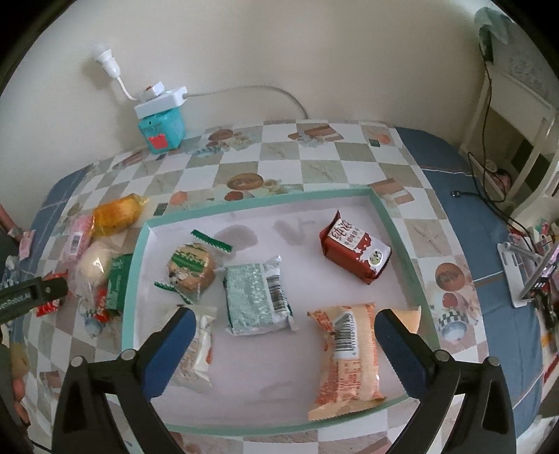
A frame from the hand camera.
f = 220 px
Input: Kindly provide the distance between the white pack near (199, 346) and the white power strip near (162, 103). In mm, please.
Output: ~404mm
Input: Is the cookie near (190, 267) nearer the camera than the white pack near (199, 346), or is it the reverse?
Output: the white pack
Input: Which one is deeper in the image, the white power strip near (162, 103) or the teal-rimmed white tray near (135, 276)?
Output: the white power strip
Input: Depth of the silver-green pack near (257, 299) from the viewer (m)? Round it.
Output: ~0.18m
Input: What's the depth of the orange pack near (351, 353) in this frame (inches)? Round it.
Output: ~5in
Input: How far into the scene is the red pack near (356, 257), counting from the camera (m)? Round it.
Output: ~0.20m
